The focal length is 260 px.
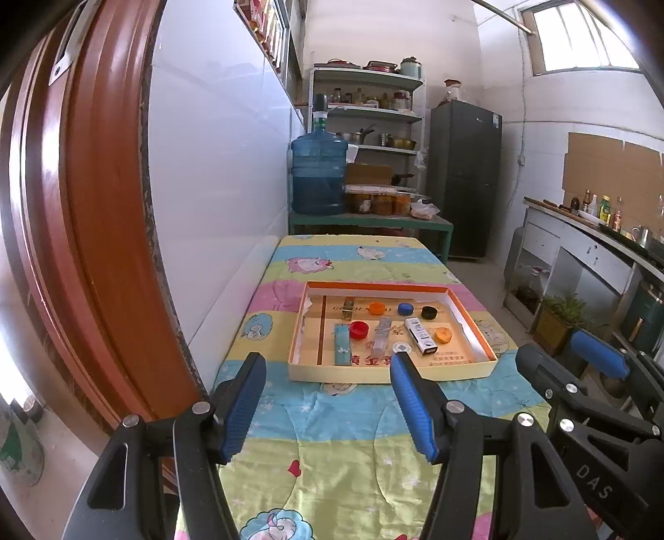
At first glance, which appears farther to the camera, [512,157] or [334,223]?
[512,157]

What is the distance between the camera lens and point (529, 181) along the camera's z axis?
60.67 inches

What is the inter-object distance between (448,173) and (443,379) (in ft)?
6.712

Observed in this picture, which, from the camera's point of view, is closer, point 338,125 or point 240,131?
point 240,131

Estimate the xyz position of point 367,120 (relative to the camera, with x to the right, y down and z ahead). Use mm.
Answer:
(371, -1606, 2009)

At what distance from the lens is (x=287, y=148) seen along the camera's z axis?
984 mm

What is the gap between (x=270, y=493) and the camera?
18.3 centimetres

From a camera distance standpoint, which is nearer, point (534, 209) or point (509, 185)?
point (534, 209)

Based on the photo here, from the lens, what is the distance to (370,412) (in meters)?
0.279

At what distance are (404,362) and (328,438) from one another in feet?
0.640

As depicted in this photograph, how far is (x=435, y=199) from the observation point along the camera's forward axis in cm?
203.7

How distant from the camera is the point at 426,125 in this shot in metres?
1.856

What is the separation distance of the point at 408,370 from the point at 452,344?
1.110 ft

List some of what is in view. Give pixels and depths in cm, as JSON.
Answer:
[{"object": "blue strip", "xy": [341, 350], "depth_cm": 35.7}, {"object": "thin brown rod", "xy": [322, 330], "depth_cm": 40.9}]

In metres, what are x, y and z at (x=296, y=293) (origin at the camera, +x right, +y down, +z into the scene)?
(-0.065, 0.007, 0.523)

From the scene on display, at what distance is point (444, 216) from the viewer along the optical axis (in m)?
1.998

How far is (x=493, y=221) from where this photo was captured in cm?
210.8

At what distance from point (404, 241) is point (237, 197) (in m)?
0.633
